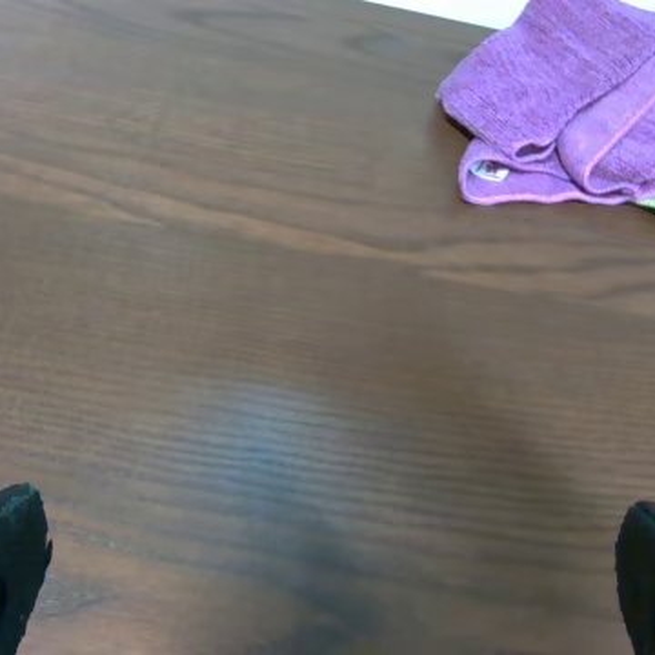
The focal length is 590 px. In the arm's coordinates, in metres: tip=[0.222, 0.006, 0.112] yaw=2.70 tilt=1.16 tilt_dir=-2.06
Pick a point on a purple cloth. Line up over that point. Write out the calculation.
Purple cloth: at (608, 100)
Going straight down, the gripper lands: below the picture
Gap right in the picture ≈ 0.190 m
Gap up in the picture ≈ 0.333 m
Picture right, in the arm's axes = (cos(yaw), sin(yaw)) = (cos(2.70), sin(2.70)) = (-0.904, 0.427)
Picture up, in the arm's axes = (-sin(yaw), cos(yaw)) = (-0.427, -0.904)
Move = gap right * picture right + gap up * picture up = 0.190 * (-0.904, 0.427) + 0.333 * (-0.427, -0.904) = (-0.314, -0.220) m
Target = tip + move = (0.222, 0.006) + (-0.314, -0.220) = (-0.092, -0.214) m
Distance to move = sqrt((-0.314)^2 + (-0.220)^2) = 0.383 m
Lined up before the move (within 0.02 m)? 0.383 >= 0.02, so no
